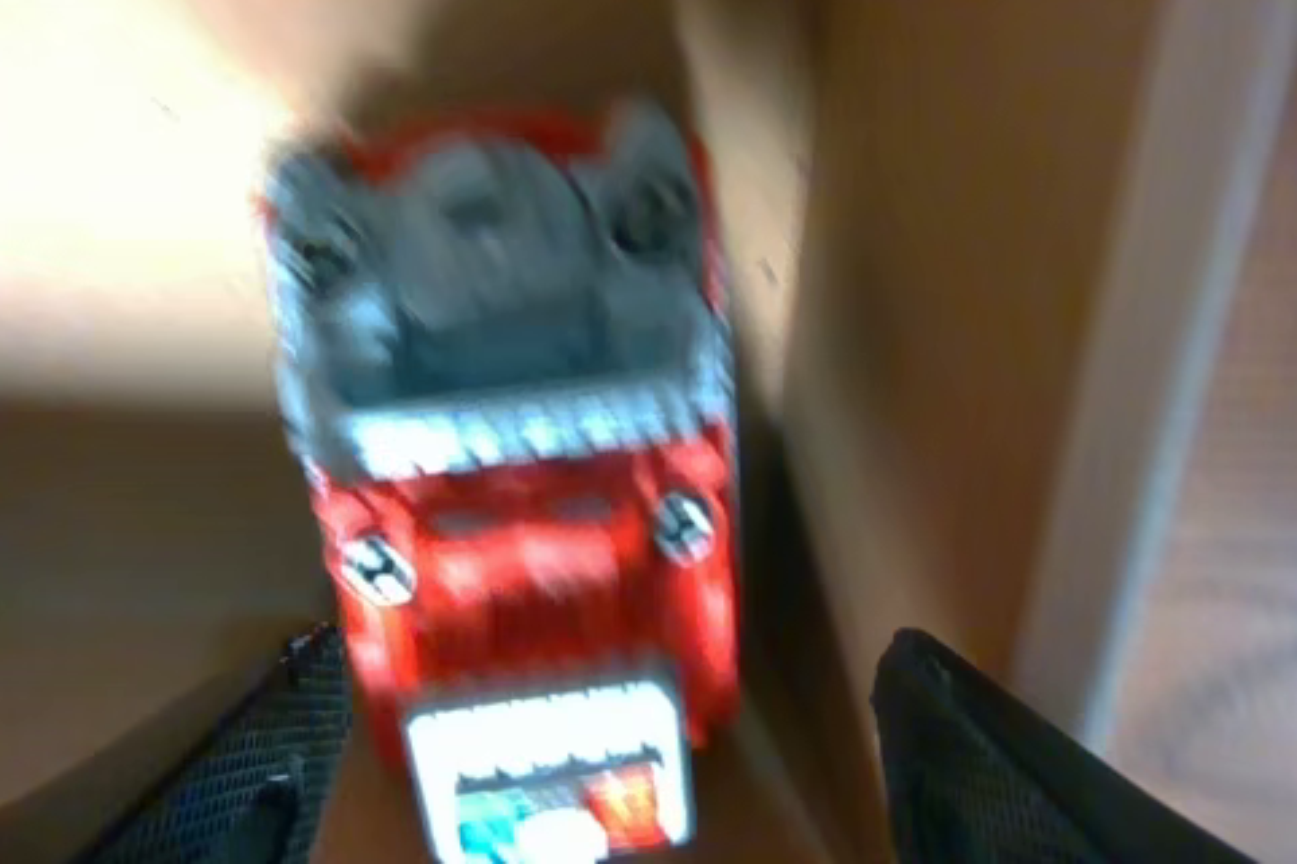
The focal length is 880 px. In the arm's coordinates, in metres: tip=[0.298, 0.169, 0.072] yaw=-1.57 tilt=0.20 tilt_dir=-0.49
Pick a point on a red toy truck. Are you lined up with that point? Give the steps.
Red toy truck: at (517, 542)
Where the gripper would land: (587, 602)
Offset right in the picture ≈ -0.008 m
Offset up in the picture ≈ 0.008 m
Picture right, in the arm's axes = (cos(yaw), sin(yaw)) = (cos(-1.57), sin(-1.57)) = (0.001, -1.000)
Picture up, in the arm's axes = (-sin(yaw), cos(yaw)) = (1.000, 0.001)
Move = offset right × picture right + offset up × picture up = -0.008 × (0.001, -1.000) + 0.008 × (1.000, 0.001) = (0.008, 0.008) m
Target = tip + move = (0.298, 0.169) + (0.008, 0.008) = (0.306, 0.177) m
Length of the move = √(0.008² + 0.008²) = 0.011 m
Lined up (within 0.02 m)? 0.011 < 0.02, so yes
